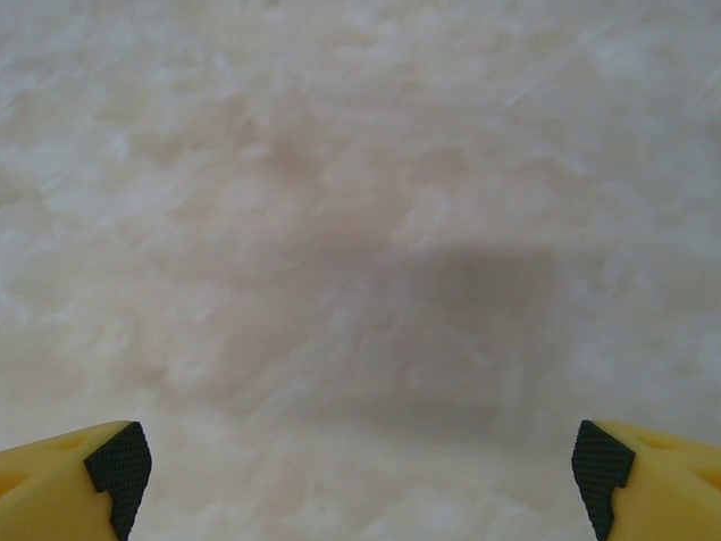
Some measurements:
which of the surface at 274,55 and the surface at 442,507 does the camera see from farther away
the surface at 274,55

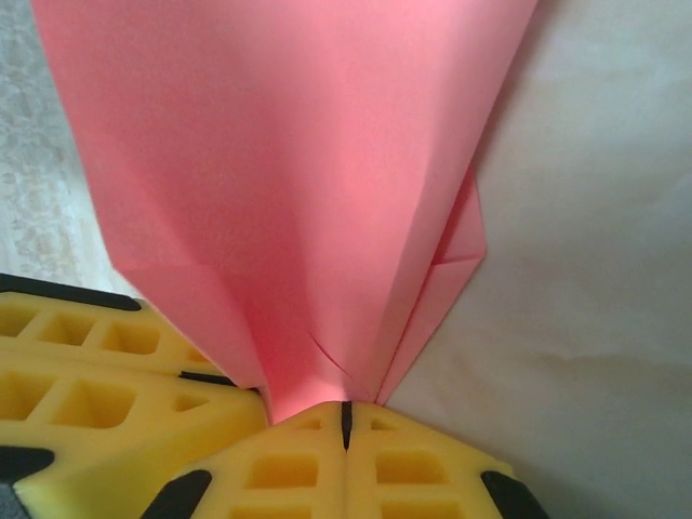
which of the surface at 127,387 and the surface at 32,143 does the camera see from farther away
the surface at 32,143

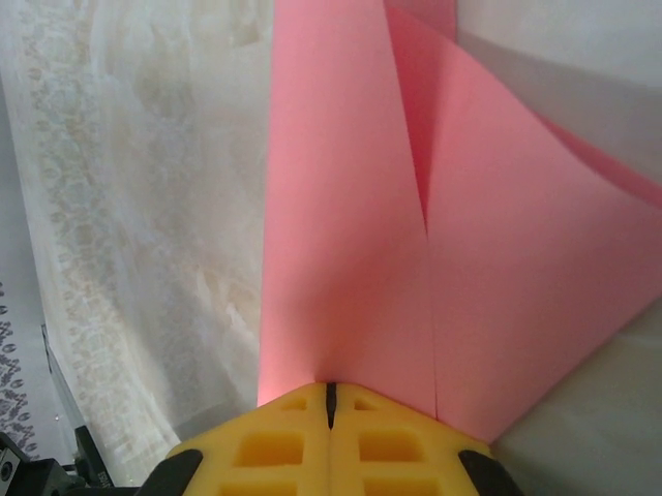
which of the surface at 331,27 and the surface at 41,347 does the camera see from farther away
the surface at 41,347

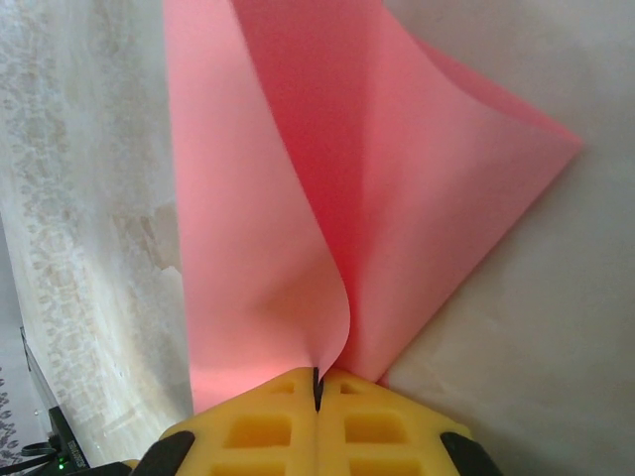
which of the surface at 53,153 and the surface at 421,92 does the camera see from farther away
the surface at 53,153

